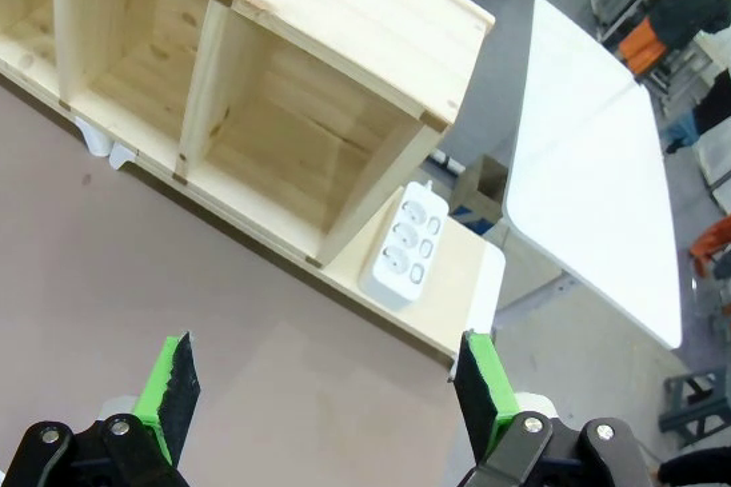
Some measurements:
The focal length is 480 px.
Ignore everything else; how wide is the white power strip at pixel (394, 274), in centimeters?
Close to 7.2 cm.

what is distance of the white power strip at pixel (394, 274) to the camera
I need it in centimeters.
57.3 cm, roughly.

